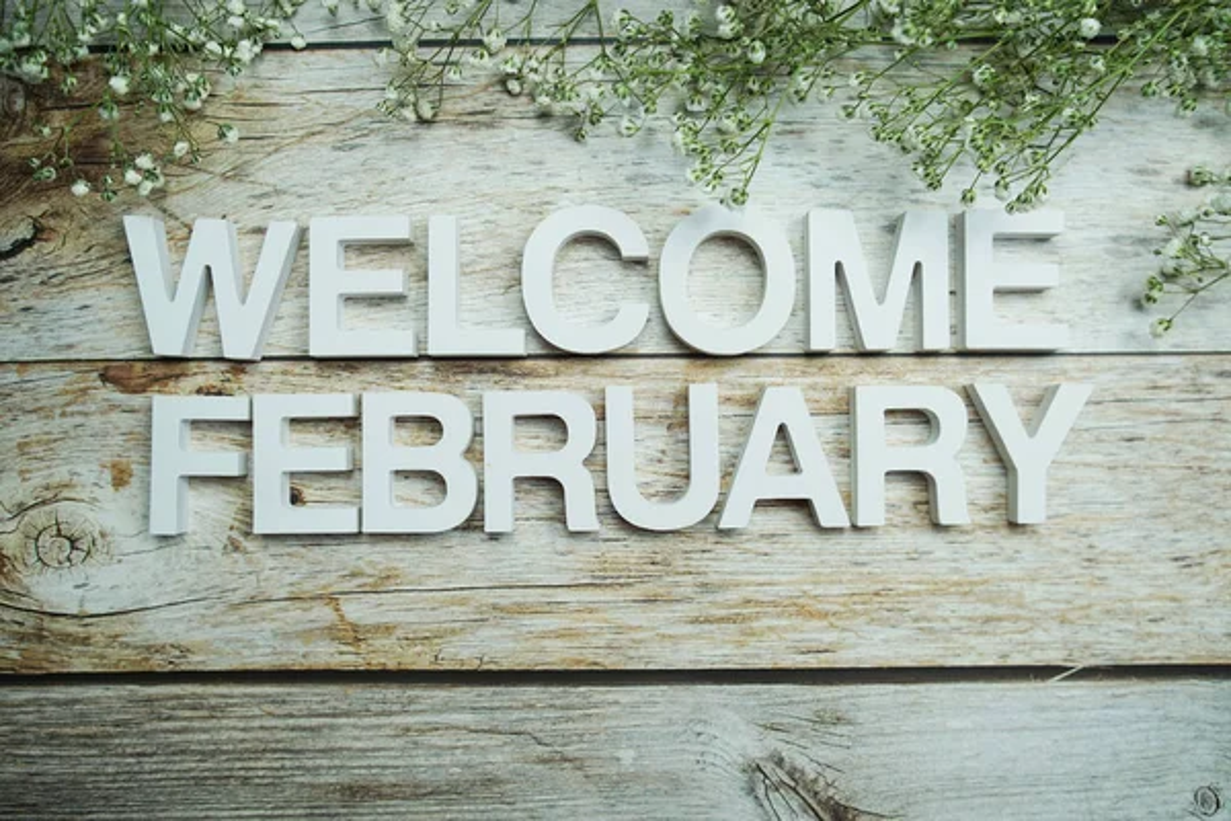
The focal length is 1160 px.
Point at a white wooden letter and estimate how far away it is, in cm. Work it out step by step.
Location: (224, 278)
Edge pixels: (138, 280), (284, 288)
Size in the image = sqrt((284 - 138)^2 + (288 - 280)^2) = 146 px
Real size: about 5.1 cm
Distance = focal length * real size / size in the image = 1160 * 5.1 / 146 = 40.5 cm
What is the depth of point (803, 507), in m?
0.410
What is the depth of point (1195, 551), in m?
0.412
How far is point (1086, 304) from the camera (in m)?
0.416
